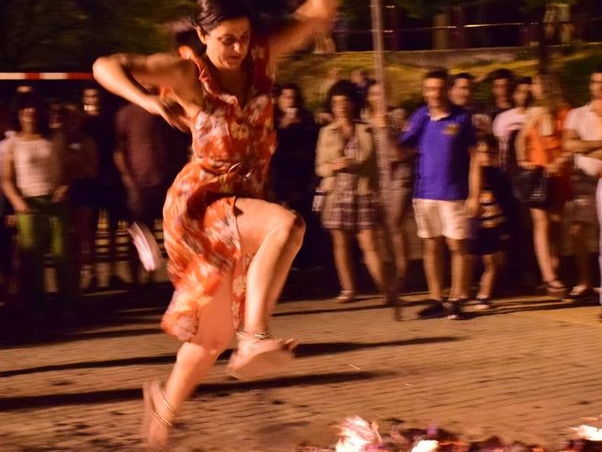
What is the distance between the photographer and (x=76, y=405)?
24.3 feet

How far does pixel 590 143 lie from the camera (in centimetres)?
995

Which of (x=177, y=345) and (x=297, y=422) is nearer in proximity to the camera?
(x=297, y=422)

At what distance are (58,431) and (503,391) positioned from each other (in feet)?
8.07

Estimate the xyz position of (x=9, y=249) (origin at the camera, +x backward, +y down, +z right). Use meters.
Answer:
(-10.98, 0.20, -2.44)

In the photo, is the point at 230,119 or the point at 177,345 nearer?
the point at 230,119

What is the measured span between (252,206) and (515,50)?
33.2m

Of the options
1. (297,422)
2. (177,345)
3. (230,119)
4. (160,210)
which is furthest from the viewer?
(160,210)

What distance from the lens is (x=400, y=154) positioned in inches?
409

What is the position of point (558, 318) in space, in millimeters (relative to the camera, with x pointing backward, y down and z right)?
(-9879, 690, 1932)

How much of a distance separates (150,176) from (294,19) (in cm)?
567

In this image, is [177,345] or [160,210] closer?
[177,345]

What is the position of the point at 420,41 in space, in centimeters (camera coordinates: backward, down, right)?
(-4241, -594, 386)

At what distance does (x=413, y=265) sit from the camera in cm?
1317

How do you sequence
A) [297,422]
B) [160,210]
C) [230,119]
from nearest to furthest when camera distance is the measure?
[230,119], [297,422], [160,210]

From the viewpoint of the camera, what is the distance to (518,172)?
10.6 meters

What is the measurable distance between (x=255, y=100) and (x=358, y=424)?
1.92m

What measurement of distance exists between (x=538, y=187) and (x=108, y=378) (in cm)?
402

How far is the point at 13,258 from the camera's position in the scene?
36.2 ft

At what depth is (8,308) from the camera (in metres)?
11.1

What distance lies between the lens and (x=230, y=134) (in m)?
5.09

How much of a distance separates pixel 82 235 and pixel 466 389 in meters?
5.41

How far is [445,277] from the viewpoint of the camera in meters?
11.9
